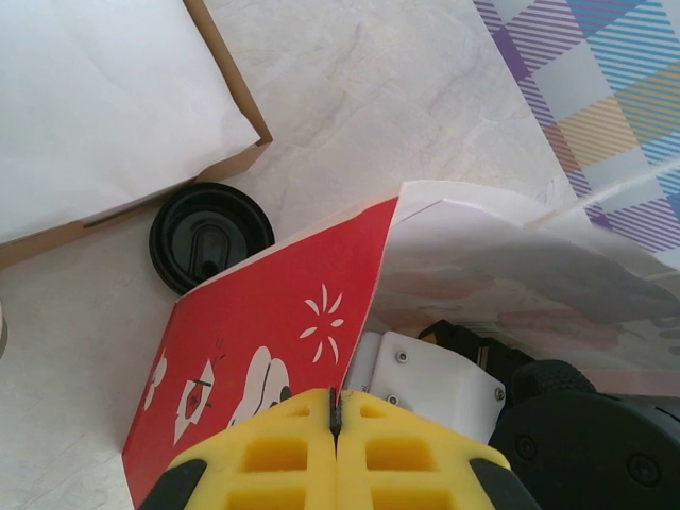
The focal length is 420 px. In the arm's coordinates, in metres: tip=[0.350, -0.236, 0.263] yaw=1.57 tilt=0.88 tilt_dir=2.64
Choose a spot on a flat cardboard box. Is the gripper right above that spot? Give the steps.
Flat cardboard box: at (96, 106)
Where the gripper would land: (242, 401)
Error right in the image ~ -0.068 m
Error up in the image ~ 0.181 m
Image right, in the arm's axes = (cos(yaw), sin(yaw)) = (cos(1.57), sin(1.57)) = (0.001, 1.000)
Image up, in the arm's axes = (-sin(yaw), cos(yaw)) = (-1.000, 0.001)
Move = error right * image right + error up * image up = -0.068 * (0.001, 1.000) + 0.181 * (-1.000, 0.001) = (-0.181, -0.068) m
Goal = tip + move = (0.350, -0.236) + (-0.181, -0.068) = (0.169, -0.304) m
Length of the move = sqrt((-0.181)**2 + (-0.068)**2) = 0.193 m
Lined up (within 0.02 m)? 0.193 >= 0.02, so no
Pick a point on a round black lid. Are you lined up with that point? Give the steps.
Round black lid: at (210, 236)
Where the gripper would land: (242, 401)
Error right in the image ~ 0.020 m (measured parallel to the ground, though from here the point appears left of the landing spot)
Error up in the image ~ 0.113 m
Image right, in the arm's axes = (cos(yaw), sin(yaw)) = (cos(1.57), sin(1.57)) = (0.001, 1.000)
Image up, in the arm's axes = (-sin(yaw), cos(yaw)) = (-1.000, 0.001)
Move = error right * image right + error up * image up = 0.020 * (0.001, 1.000) + 0.113 * (-1.000, 0.001) = (-0.113, 0.020) m
Goal = tip + move = (0.350, -0.236) + (-0.113, 0.020) = (0.237, -0.216) m
Length of the move = sqrt((-0.113)**2 + 0.020**2) = 0.115 m
Lined up (within 0.02 m)? 0.115 >= 0.02, so no
